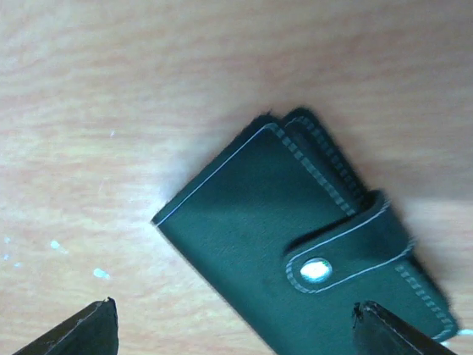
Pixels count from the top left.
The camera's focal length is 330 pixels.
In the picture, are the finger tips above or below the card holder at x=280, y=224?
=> below
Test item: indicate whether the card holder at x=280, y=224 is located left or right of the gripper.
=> right
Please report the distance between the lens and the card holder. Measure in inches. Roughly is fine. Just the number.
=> 5
